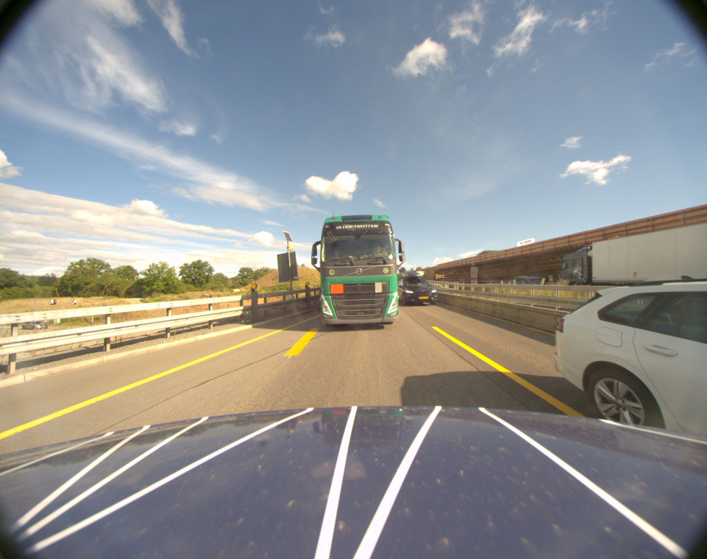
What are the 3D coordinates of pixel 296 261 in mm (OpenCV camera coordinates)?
(-3169, -1128, 13571)

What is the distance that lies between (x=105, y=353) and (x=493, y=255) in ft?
150

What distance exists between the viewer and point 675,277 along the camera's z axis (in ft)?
45.4

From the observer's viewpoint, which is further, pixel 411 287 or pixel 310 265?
pixel 411 287

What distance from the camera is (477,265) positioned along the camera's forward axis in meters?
48.8

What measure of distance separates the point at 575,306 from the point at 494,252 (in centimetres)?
4265

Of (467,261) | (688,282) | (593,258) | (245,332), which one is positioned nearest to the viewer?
(245,332)

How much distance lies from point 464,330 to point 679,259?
51.5 feet

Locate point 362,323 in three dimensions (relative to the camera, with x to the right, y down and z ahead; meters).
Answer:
(0.24, 1.21, 7.31)

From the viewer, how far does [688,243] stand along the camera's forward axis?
43.5ft

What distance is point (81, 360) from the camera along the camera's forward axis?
591cm

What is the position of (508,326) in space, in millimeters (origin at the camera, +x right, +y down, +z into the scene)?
(5007, 1452, 8121)

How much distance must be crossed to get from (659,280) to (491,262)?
2954 centimetres

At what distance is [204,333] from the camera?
827 centimetres

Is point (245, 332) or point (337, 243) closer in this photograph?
point (337, 243)

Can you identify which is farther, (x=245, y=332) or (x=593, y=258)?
(x=593, y=258)

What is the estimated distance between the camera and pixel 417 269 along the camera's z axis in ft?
213

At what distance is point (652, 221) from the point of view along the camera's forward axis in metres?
19.4

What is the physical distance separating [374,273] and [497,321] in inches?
200

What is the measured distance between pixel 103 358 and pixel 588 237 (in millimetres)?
35302

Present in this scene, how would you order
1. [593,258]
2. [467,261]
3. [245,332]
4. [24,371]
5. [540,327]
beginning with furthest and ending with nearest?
[467,261] → [593,258] → [245,332] → [24,371] → [540,327]

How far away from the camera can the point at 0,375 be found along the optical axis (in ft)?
16.3

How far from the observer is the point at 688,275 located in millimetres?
13274
